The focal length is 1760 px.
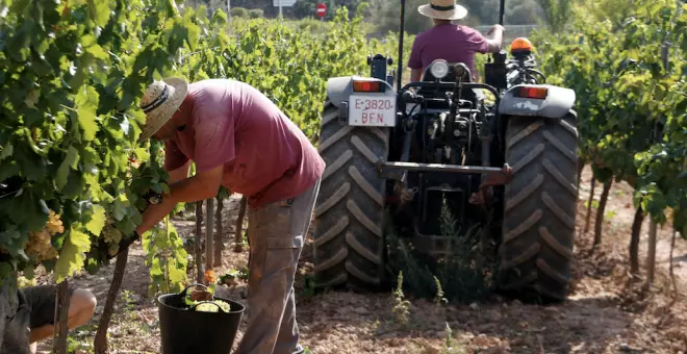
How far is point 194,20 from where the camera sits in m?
6.42

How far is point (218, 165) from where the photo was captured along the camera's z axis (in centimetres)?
653

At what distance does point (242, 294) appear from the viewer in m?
11.0

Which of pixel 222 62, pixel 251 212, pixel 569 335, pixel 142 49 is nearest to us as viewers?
pixel 142 49

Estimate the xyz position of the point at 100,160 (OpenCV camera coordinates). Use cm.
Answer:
(-77, -5, 556)

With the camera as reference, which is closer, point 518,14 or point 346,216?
point 346,216

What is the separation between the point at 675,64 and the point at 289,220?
4011mm

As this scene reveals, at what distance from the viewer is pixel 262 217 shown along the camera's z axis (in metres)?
7.30

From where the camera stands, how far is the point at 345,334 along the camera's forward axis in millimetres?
9497

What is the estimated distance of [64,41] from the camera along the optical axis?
15.8ft

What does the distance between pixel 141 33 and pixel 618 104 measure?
20.7 feet

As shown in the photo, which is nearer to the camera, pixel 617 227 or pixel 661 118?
pixel 661 118

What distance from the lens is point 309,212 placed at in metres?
7.50

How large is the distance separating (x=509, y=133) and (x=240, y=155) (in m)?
3.82

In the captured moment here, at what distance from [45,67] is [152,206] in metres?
2.18

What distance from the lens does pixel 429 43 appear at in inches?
464

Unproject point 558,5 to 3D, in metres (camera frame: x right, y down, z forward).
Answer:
(6.85, -5.45, 55.99)

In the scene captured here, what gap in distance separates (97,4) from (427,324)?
5.25 meters

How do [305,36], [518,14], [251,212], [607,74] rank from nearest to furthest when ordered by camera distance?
[251,212] < [607,74] < [305,36] < [518,14]

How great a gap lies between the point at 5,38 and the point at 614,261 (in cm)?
926

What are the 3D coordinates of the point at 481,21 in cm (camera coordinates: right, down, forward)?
(255, -288, 3254)

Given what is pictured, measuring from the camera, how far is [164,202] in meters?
6.78

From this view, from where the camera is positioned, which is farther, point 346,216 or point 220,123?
point 346,216
